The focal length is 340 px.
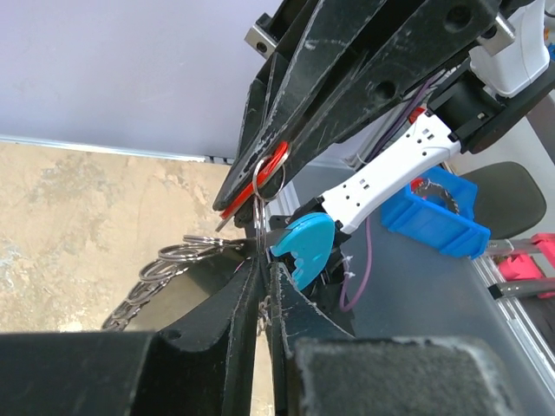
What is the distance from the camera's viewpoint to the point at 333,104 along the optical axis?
5.15 inches

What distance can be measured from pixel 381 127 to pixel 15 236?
716mm

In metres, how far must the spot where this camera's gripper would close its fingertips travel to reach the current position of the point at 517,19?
0.32

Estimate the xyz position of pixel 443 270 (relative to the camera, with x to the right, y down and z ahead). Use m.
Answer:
(0.356, 0.133, 0.745)

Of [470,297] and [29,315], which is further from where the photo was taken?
[470,297]

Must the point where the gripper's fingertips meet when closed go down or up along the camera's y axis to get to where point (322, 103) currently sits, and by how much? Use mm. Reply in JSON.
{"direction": "up", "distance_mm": 67}

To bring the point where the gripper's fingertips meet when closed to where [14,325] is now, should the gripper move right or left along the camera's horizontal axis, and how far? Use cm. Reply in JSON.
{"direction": "left", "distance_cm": 31.4}

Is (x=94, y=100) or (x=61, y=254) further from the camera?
(x=94, y=100)

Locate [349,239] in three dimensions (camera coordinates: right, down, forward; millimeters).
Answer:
(137, 59, 694)

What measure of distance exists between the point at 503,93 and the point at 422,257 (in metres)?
0.44

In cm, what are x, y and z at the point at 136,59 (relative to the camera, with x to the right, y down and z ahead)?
(-23.9, -24.7, 54.6)

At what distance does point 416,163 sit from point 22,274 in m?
0.54

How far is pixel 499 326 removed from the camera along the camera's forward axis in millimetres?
707

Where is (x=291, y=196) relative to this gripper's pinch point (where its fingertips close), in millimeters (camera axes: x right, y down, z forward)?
(27, -55, 569)

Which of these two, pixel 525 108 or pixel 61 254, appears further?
pixel 61 254

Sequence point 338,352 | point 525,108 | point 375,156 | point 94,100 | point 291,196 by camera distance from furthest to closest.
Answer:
point 375,156
point 291,196
point 94,100
point 525,108
point 338,352

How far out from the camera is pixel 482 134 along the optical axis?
42.2 cm

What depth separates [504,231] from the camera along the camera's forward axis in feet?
3.78

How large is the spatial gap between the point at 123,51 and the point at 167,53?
67mm

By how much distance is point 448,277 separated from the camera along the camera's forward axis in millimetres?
739

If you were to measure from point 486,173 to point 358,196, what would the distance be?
1.09 meters

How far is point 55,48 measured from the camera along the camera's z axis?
19.91 inches

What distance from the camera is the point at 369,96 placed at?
0.429 ft

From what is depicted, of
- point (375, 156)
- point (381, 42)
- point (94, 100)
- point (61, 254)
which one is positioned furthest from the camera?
point (375, 156)

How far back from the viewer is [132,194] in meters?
0.57

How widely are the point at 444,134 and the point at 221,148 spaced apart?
45.7 centimetres

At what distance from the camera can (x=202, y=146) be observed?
719 millimetres
